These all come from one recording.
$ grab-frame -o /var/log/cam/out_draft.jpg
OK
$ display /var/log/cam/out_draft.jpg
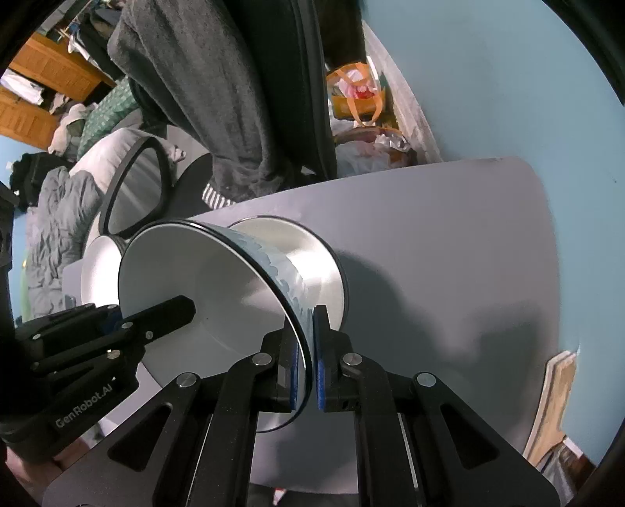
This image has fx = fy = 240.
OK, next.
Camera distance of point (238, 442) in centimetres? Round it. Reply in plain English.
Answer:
The camera sees point (238, 442) at a depth of 5 cm.
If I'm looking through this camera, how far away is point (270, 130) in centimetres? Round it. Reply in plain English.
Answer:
Point (270, 130) has a depth from the camera of 33 cm.
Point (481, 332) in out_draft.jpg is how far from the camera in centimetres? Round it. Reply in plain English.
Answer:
The camera is separated from point (481, 332) in out_draft.jpg by 17 cm.
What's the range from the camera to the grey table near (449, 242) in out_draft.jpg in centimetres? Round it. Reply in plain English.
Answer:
The depth of the grey table near (449, 242) in out_draft.jpg is 19 cm.
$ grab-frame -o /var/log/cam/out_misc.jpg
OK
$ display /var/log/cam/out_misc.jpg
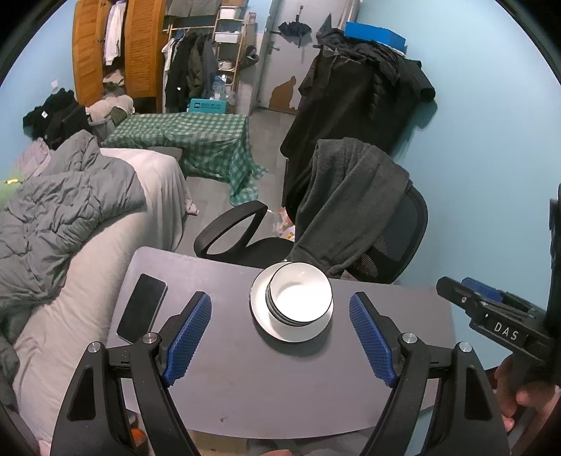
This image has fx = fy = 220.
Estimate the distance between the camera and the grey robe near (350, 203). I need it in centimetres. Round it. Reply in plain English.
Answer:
The camera is separated from the grey robe near (350, 203) by 56 cm.
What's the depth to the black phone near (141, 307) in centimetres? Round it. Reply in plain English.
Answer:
The distance from the camera to the black phone near (141, 307) is 35 cm.
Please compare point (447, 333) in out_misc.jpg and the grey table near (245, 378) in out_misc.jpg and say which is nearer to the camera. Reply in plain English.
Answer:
From the camera's viewpoint, the closer of point (447, 333) in out_misc.jpg and the grey table near (245, 378) in out_misc.jpg is the grey table near (245, 378) in out_misc.jpg.
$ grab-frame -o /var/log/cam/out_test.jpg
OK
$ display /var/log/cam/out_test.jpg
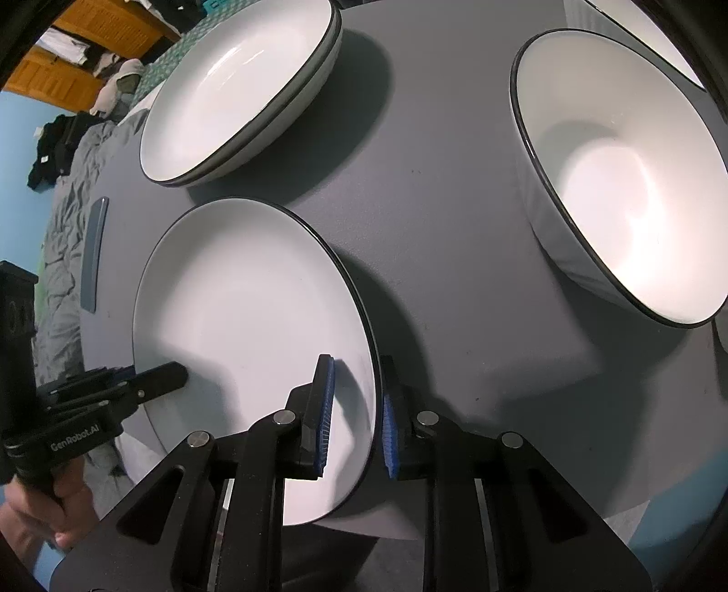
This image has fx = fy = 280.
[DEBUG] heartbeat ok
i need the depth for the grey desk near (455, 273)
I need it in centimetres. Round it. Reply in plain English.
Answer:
The camera sees the grey desk near (455, 273) at a depth of 12 cm.
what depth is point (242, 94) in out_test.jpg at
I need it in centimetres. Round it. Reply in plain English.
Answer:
Point (242, 94) in out_test.jpg has a depth from the camera of 16 cm.
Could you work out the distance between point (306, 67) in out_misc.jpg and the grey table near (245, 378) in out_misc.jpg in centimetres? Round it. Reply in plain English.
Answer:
The vector from point (306, 67) in out_misc.jpg to the grey table near (245, 378) in out_misc.jpg has a length of 278 cm.
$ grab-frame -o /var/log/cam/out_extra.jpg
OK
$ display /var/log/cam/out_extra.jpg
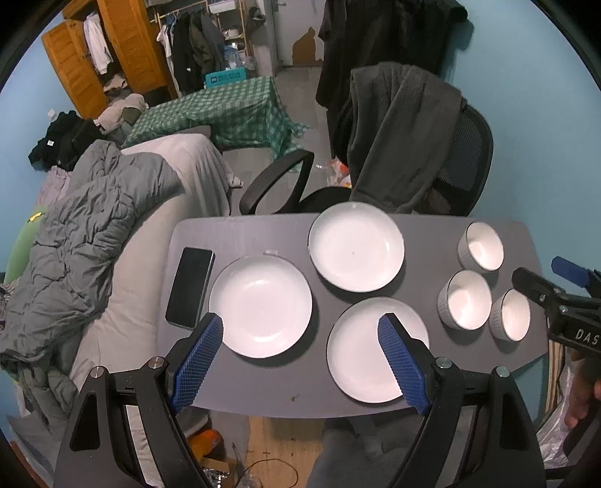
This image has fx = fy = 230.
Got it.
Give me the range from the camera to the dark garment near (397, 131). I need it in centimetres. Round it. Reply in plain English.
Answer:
From the viewpoint of this photo, the dark garment near (397, 131) is 46 cm away.
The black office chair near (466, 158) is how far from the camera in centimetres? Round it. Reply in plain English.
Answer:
The camera is separated from the black office chair near (466, 158) by 40 cm.
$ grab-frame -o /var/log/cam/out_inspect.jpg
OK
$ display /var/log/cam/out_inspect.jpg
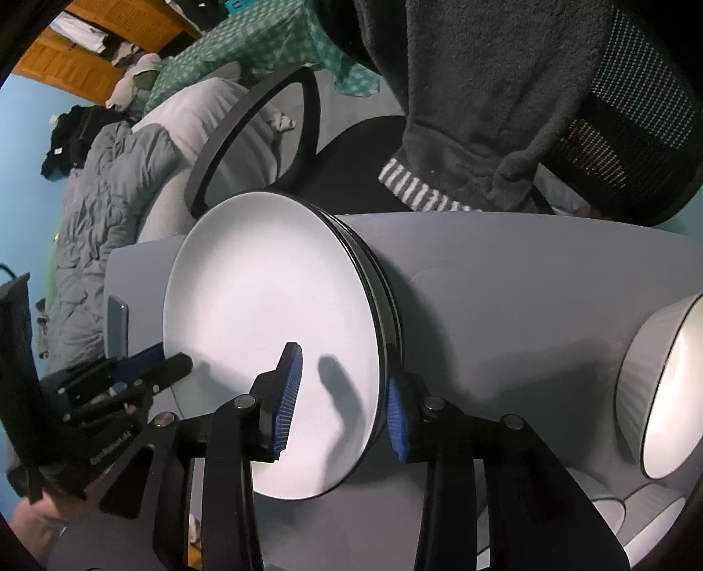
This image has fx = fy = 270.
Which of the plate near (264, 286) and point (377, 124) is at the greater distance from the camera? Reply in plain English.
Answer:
When the plate near (264, 286) and point (377, 124) are compared by camera distance, the farther is point (377, 124).
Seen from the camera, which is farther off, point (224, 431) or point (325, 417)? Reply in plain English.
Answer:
Out of point (224, 431) and point (325, 417), the one further from the camera is point (325, 417).
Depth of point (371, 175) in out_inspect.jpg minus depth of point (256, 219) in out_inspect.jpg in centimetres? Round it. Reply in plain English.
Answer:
The depth of point (371, 175) in out_inspect.jpg minus the depth of point (256, 219) in out_inspect.jpg comes out to 22 cm.
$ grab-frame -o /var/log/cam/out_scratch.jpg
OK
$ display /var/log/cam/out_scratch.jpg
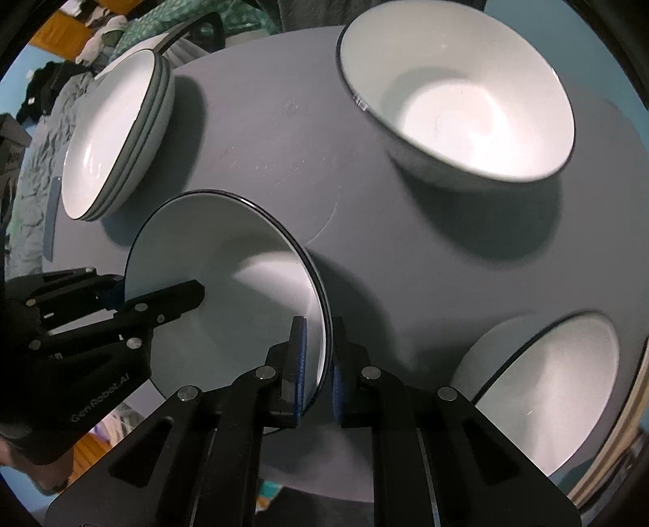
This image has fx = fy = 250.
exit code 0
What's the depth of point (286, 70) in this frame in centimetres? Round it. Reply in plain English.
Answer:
Looking through the camera, point (286, 70) is about 15 cm away.
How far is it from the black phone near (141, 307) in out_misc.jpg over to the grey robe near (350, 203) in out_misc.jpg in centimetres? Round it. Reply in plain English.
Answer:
Taking depth into account, the black phone near (141, 307) in out_misc.jpg and the grey robe near (350, 203) in out_misc.jpg are 57 cm apart.
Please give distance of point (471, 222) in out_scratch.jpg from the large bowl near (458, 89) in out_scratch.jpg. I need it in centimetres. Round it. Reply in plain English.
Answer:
Point (471, 222) in out_scratch.jpg and the large bowl near (458, 89) in out_scratch.jpg are 10 cm apart.
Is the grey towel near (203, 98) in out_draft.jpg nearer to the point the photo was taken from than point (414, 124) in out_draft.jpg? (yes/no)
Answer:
yes
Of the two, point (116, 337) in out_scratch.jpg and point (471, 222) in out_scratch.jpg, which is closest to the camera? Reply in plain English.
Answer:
Of point (116, 337) in out_scratch.jpg and point (471, 222) in out_scratch.jpg, the shallower in depth is point (116, 337) in out_scratch.jpg.
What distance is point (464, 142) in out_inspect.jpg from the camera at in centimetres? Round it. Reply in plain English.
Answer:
The depth of point (464, 142) in out_inspect.jpg is 27 cm.
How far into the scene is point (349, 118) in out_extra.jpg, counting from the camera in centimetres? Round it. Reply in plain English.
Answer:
Point (349, 118) in out_extra.jpg sits 51 cm from the camera.
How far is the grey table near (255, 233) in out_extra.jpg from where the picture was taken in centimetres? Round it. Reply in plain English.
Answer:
From the lens, the grey table near (255, 233) in out_extra.jpg is about 41 cm away.
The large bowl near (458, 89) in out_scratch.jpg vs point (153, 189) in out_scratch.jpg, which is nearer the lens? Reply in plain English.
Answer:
Of the large bowl near (458, 89) in out_scratch.jpg and point (153, 189) in out_scratch.jpg, the camera is closer to the large bowl near (458, 89) in out_scratch.jpg.
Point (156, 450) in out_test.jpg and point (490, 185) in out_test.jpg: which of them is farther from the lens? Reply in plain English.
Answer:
From the camera's viewpoint, the farther of point (156, 450) in out_test.jpg and point (490, 185) in out_test.jpg is point (156, 450) in out_test.jpg.
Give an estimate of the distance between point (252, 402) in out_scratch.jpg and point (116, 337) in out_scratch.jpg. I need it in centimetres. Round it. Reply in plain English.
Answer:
The real-world distance between point (252, 402) in out_scratch.jpg and point (116, 337) in out_scratch.jpg is approximately 9 cm.
